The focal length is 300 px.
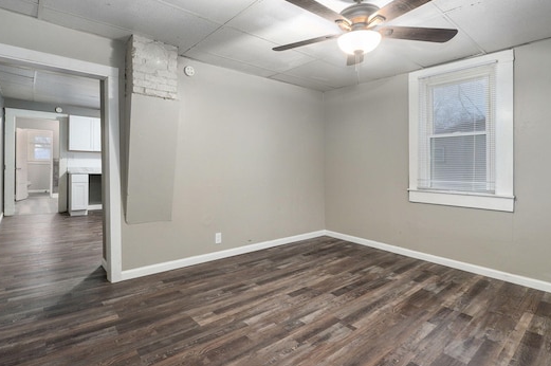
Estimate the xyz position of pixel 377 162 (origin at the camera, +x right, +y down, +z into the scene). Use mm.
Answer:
(1467, -307, 4431)

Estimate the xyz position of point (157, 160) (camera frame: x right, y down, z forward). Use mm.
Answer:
(-1266, -244, 3088)

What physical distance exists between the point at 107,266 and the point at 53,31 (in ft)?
7.65

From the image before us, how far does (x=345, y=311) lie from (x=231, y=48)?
2.83 meters

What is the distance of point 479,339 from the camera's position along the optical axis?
2198 mm

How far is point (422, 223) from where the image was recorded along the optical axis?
13.1 feet

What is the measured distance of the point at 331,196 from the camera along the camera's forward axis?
5.03 meters

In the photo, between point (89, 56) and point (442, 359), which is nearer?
point (442, 359)

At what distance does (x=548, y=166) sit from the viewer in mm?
3087

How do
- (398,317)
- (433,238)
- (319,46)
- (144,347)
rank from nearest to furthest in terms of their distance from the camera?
(144,347)
(398,317)
(319,46)
(433,238)

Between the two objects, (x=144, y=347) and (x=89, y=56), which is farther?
(x=89, y=56)

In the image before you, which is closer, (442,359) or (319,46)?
(442,359)

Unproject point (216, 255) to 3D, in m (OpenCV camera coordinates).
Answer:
(-0.77, 0.93, 3.81)

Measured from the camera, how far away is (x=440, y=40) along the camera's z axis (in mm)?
2261

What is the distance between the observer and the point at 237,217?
4034mm

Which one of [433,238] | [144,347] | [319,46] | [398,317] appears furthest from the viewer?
[433,238]

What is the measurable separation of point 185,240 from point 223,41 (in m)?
2.28

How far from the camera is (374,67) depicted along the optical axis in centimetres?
384

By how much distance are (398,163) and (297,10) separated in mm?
2621

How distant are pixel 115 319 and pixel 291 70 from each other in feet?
11.1

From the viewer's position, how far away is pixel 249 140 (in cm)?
412

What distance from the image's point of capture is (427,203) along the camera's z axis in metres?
3.95

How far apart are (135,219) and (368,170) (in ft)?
10.7
